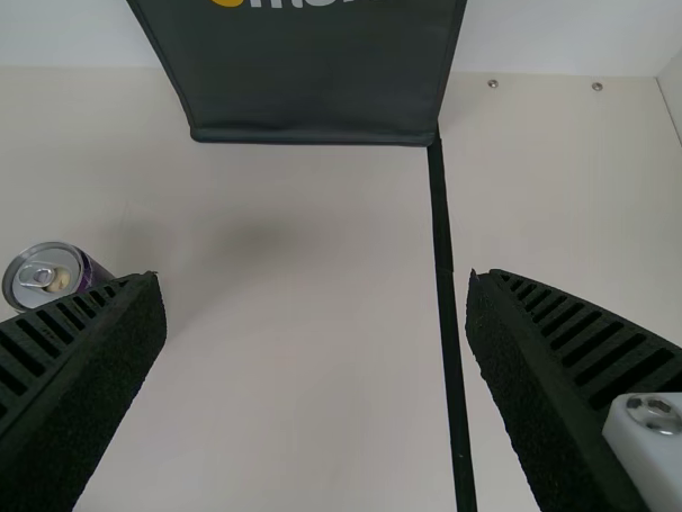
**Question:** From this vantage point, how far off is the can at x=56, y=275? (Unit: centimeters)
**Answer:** 30.8

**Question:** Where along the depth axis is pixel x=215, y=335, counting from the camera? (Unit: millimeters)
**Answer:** 438

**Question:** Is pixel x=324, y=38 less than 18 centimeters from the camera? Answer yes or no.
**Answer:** No.

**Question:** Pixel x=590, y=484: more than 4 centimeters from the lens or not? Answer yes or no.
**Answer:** Yes.

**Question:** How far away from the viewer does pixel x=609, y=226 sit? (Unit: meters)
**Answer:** 0.487

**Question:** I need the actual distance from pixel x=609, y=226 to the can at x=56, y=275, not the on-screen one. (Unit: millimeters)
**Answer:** 532

